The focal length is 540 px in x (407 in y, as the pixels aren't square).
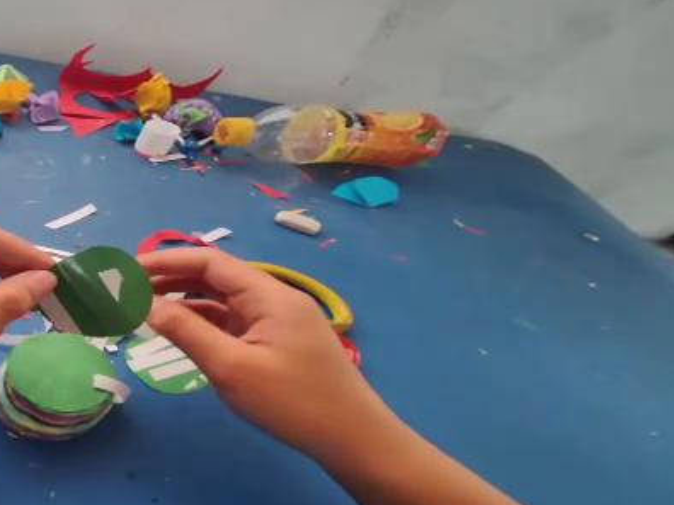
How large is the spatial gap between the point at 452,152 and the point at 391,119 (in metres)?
0.180

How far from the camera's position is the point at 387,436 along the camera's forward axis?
23.0 cm

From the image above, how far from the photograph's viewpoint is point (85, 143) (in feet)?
1.411

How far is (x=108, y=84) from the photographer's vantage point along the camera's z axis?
51.7 cm

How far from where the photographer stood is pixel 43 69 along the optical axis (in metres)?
0.509

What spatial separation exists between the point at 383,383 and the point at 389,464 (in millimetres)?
133

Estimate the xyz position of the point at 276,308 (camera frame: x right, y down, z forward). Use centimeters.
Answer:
(-1.9, 2.8, 22.6)

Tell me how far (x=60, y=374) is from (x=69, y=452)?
0.163ft

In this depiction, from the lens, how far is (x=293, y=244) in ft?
1.458

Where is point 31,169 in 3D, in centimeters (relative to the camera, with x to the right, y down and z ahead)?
(-20.1, -8.8, 36.9)

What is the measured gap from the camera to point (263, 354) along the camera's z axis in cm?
21.4

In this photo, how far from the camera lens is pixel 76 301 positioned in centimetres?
18.7

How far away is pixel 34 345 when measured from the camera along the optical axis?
8.61 inches

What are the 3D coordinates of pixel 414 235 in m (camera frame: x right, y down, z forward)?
(0.053, -0.017, 0.541)

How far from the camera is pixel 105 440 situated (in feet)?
0.778
